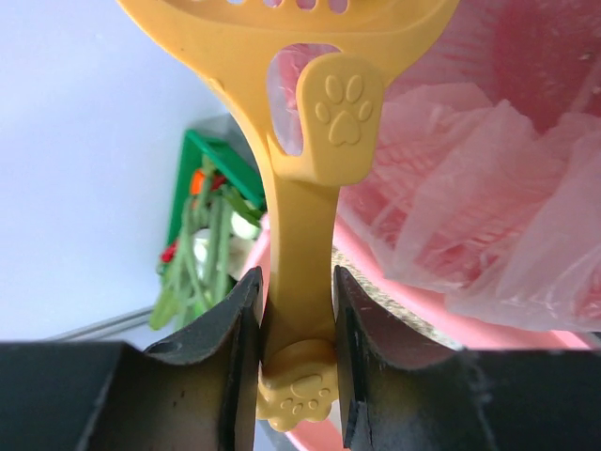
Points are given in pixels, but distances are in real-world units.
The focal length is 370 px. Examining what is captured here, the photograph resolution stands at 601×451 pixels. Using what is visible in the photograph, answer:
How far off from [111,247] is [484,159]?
2.248 ft

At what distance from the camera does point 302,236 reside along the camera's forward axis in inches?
4.24

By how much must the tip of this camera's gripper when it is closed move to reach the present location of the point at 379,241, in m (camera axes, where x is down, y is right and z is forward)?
(-0.013, 0.033, 0.006)

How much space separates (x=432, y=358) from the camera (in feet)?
0.215

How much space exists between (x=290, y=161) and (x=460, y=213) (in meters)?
0.089

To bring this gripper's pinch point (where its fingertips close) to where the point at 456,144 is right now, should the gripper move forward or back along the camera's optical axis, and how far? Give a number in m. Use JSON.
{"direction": "forward", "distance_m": 0.030}

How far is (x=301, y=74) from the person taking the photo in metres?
0.081

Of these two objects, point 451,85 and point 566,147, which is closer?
point 566,147

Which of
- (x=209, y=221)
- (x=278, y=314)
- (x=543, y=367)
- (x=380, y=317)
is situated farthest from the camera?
(x=209, y=221)

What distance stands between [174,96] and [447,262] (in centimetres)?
53.3

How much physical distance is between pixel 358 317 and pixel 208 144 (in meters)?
0.537

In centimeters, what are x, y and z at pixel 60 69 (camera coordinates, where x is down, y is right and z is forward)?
(-19.2, -30.1, 44.5)

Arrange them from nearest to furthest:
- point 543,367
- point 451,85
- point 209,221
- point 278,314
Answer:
point 543,367 → point 278,314 → point 451,85 → point 209,221

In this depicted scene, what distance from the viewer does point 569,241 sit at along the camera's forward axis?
113 millimetres

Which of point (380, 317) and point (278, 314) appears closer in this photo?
point (380, 317)

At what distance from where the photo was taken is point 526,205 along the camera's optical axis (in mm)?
144

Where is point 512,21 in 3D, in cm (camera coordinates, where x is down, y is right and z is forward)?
(-15.5, 15.5, 27.4)

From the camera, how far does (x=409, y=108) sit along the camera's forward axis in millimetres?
190

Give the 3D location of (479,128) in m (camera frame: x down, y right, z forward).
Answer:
(-0.048, 0.084, 0.179)

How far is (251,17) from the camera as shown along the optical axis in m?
0.088

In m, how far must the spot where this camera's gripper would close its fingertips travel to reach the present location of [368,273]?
0.130

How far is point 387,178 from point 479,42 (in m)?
0.180

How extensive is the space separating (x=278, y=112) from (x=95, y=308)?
2.714 feet

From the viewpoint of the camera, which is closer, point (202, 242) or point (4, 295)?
point (202, 242)

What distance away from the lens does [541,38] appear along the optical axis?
10.73 inches

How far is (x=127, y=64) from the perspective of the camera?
48.6cm

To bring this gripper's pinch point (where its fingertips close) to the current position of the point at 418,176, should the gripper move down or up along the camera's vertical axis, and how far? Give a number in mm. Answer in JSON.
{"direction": "up", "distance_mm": 43}
